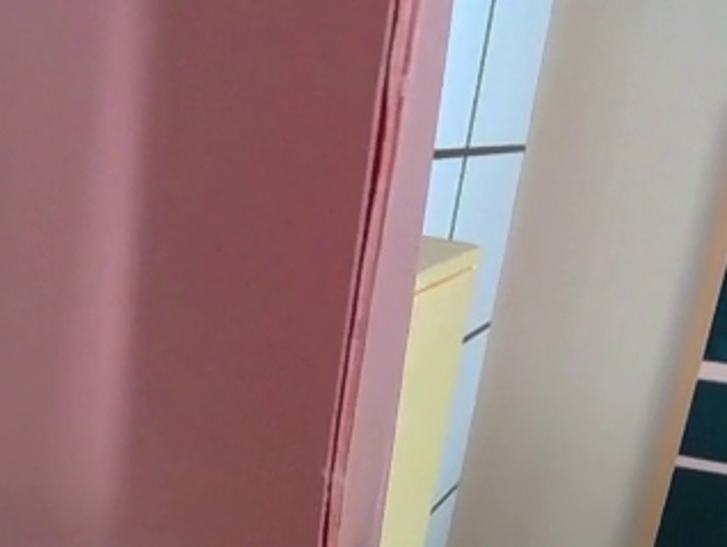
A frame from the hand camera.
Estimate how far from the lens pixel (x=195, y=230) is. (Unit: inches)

~3.7 inches

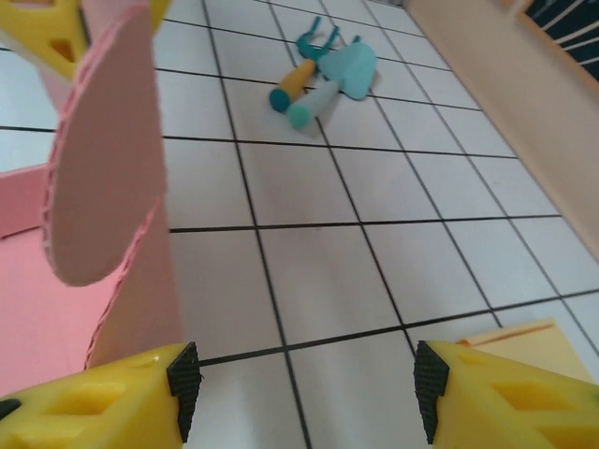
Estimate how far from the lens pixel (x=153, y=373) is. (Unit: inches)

~2.9 inches

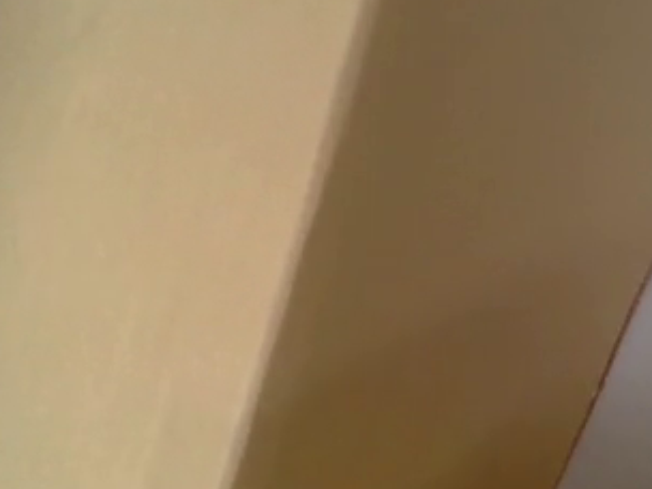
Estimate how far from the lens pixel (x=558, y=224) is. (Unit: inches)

~2.8 inches

